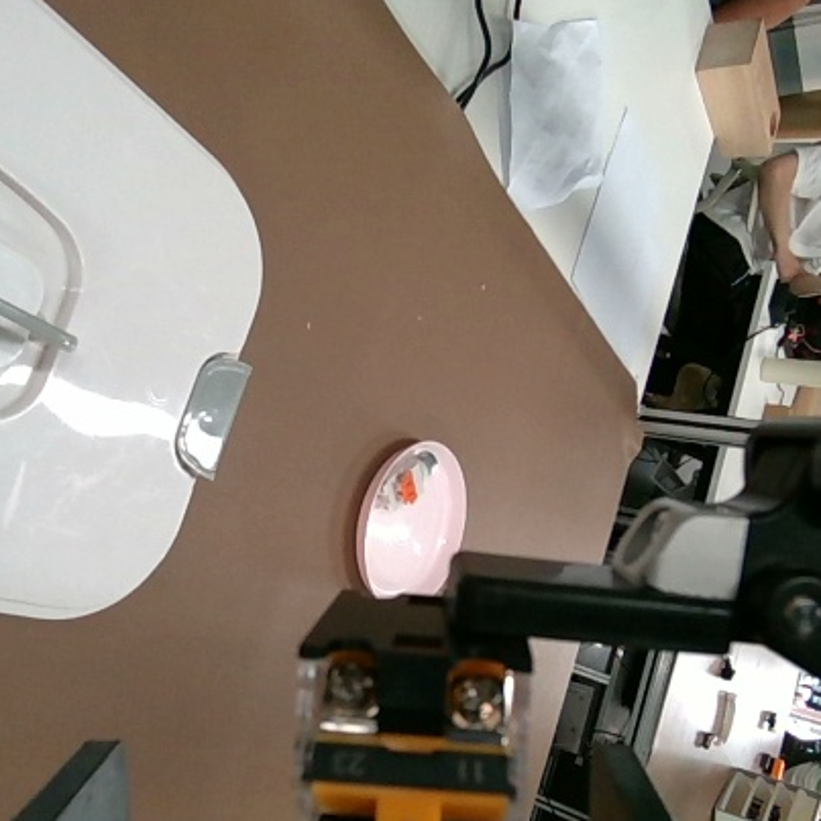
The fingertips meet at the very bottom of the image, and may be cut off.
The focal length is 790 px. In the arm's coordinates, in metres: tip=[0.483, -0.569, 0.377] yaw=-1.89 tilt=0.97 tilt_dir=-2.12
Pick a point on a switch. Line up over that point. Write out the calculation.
Switch: pixel (402, 797)
Where the gripper would land: (358, 787)
Offset right in the picture ~ -0.006 m (measured parallel to the ground, though from here the point appears right of the landing spot)
Offset up in the picture ~ 0.008 m
Picture right, in the arm's axes = (cos(yaw), sin(yaw)) = (cos(-1.89), sin(-1.89)) = (-0.314, -0.949)
Picture up, in the arm's axes = (-sin(yaw), cos(yaw)) = (0.949, -0.314)
Move = offset right * picture right + offset up * picture up = -0.006 * (-0.314, -0.949) + 0.008 * (0.949, -0.314) = (0.009, 0.003) m
Goal = tip + move = (0.483, -0.569) + (0.009, 0.003) = (0.492, -0.566) m
Length of the move = sqrt(0.009**2 + 0.003**2) = 0.009 m
Lined up to begin with (within 0.02 m)? 0.009 < 0.02, so yes
